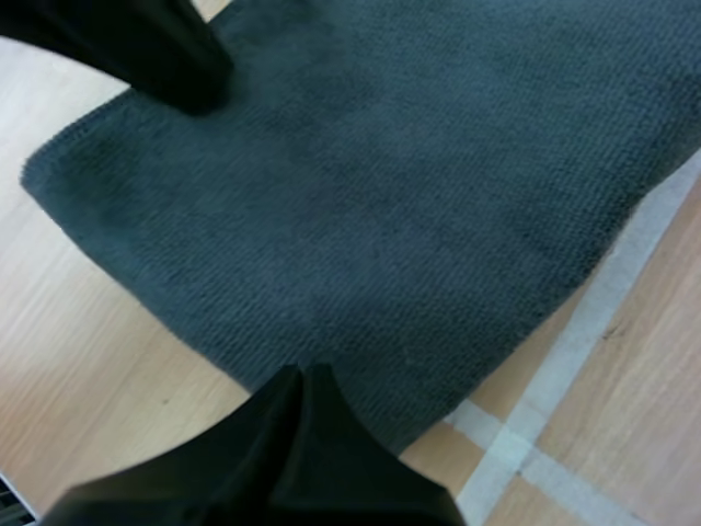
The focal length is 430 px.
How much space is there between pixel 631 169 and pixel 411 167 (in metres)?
0.065

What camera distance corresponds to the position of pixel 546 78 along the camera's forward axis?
139 mm

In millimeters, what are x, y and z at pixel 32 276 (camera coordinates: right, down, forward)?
(-163, 5, 212)

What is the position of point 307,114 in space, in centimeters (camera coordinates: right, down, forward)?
(-1.8, -5.6, 15.4)

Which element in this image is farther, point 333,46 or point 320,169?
point 333,46

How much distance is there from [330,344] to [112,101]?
0.111m

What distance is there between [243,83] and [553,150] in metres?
0.112

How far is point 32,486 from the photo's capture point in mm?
189

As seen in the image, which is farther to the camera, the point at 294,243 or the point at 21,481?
the point at 21,481

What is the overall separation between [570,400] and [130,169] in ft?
0.573

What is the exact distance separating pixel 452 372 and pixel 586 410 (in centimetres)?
6.1

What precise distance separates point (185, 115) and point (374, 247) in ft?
0.266

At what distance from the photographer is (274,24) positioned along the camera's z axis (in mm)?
167

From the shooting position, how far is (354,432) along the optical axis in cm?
7.8

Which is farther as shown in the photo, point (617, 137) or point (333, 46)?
point (333, 46)

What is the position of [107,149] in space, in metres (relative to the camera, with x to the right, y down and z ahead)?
(-0.084, -0.040, 0.143)

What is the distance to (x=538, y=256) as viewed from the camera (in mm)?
126

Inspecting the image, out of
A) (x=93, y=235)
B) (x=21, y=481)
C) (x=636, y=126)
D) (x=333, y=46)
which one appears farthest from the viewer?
(x=21, y=481)

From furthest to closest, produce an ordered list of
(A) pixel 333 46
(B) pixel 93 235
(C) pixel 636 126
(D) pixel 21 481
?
(D) pixel 21 481 → (A) pixel 333 46 → (B) pixel 93 235 → (C) pixel 636 126

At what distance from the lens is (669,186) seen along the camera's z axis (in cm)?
15.8

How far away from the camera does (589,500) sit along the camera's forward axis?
14.4 cm

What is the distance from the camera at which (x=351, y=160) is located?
0.147 m

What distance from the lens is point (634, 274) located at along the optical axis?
0.155 m
